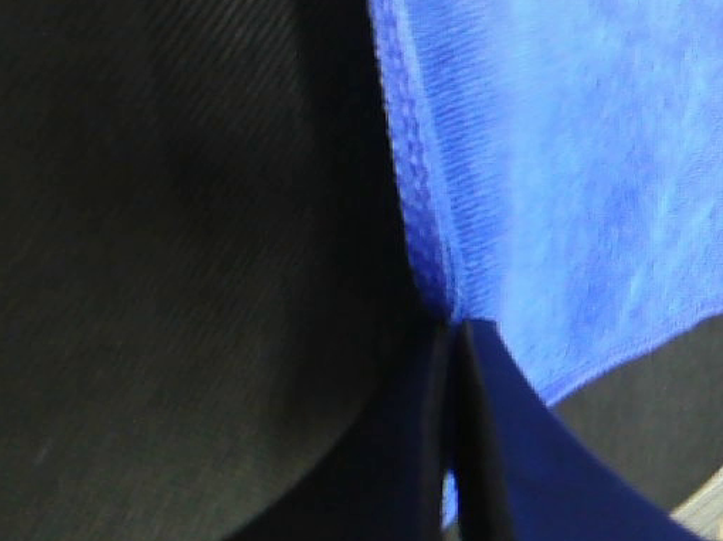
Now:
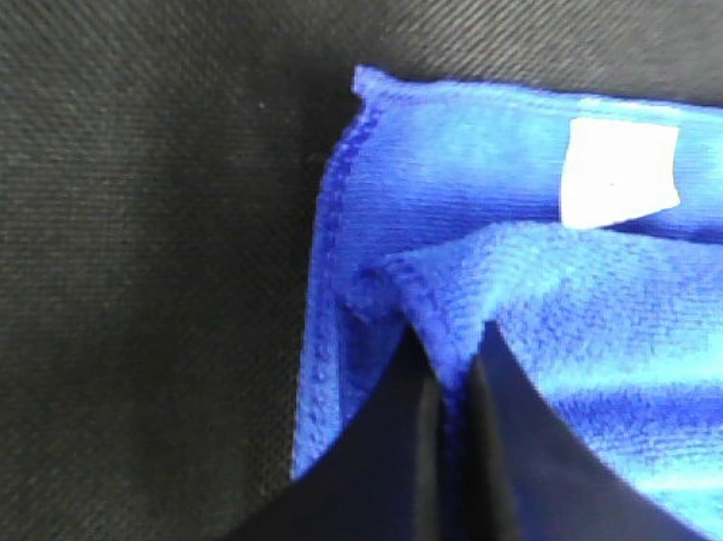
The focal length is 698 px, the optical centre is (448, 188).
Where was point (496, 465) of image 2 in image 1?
on the gripper
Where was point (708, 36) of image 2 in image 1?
out of view
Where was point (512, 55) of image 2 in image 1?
out of view
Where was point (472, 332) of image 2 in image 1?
moved
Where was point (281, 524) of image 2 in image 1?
on the gripper
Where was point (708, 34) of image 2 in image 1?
out of view
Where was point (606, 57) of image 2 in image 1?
out of view
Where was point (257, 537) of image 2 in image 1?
on the gripper
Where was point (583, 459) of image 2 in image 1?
on the gripper
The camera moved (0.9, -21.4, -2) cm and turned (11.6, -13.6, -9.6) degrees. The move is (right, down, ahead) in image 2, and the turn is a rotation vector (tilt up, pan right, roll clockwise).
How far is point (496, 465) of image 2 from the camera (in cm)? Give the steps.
Match in image 1: it moves with the camera, so can't triangulate
Depth by eye ≈ 7.5 cm
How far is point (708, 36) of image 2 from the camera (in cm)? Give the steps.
Match in image 1: out of view, so can't triangulate
Depth by eye ≈ 17.4 cm
